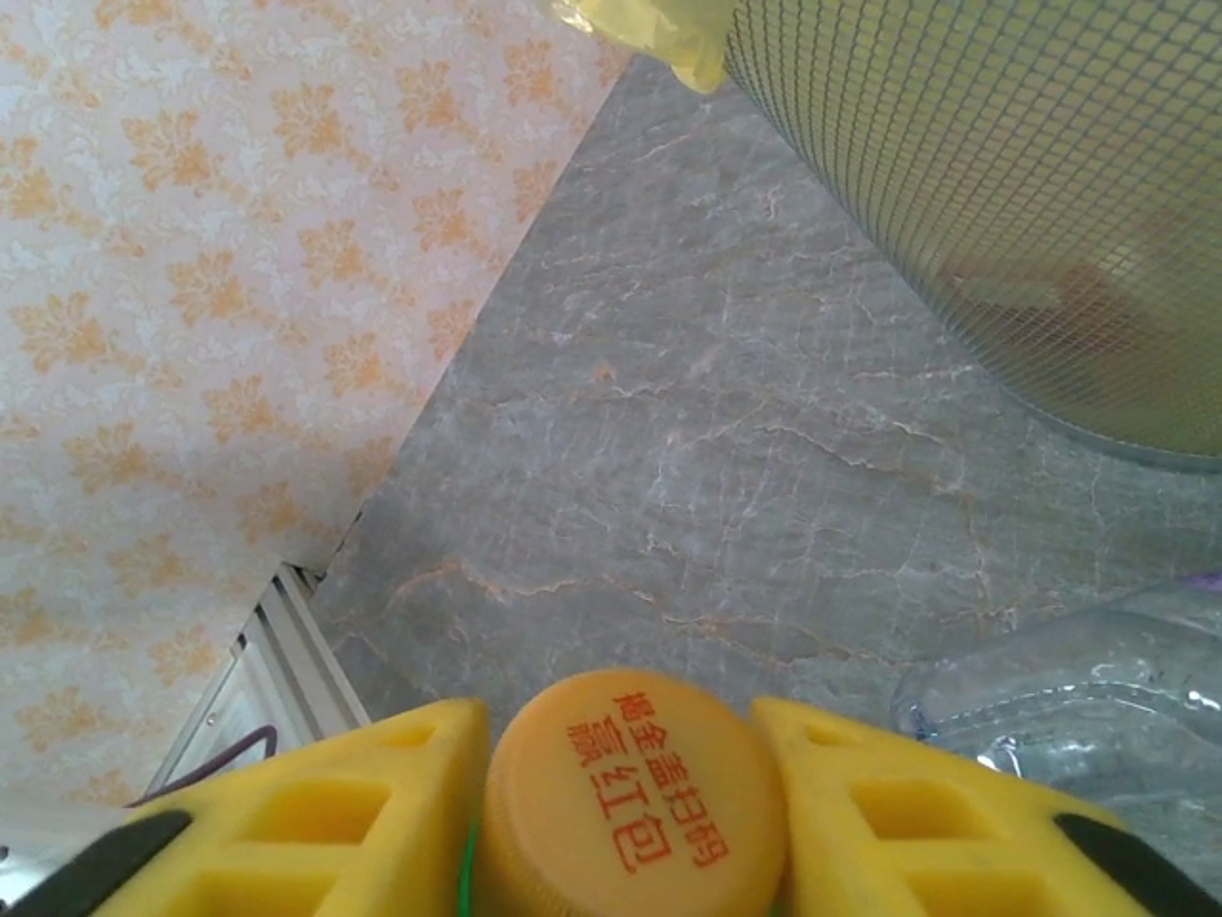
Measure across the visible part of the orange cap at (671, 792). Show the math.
Real size: about 2.9 cm
Edge pixels: (485, 792), (781, 792)
Apparent size = 781 - 485 = 296 px
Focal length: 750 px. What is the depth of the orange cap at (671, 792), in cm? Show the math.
Distance from the camera = focal length * real size / apparent size = 750 * 2.9 / 296 = 7.3 cm
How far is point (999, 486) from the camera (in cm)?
28.7
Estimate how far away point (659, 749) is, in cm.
7.5
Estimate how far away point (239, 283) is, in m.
0.55
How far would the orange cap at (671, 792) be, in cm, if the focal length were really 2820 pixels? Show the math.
Distance from the camera = focal length * real size / apparent size = 2820 * 2.9 / 296 = 27.6 cm
